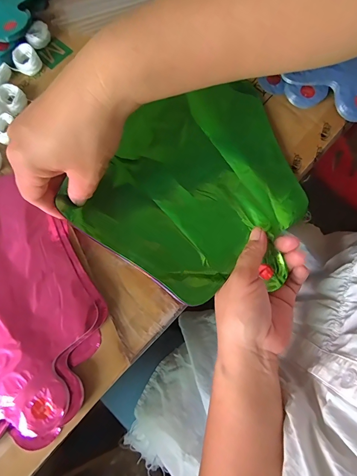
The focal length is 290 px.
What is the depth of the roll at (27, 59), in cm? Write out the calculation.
Opposite edges: (17, 46), (35, 75)
Actual size: about 3.7 cm
Apparent size = sqrt((35 - 17)^2 + (75 - 46)^2) = 34 px
Depth = focal length * actual size / apparent size = 290 * 3.7 / 34 = 31.6 cm
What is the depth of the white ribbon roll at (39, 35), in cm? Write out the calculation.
Opposite edges: (47, 24), (30, 45)
Actual size: about 2.9 cm
Apparent size = sqrt((47 - 30)^2 + (45 - 24)^2) = 27 px
Depth = focal length * actual size / apparent size = 290 * 2.9 / 27 = 31.1 cm
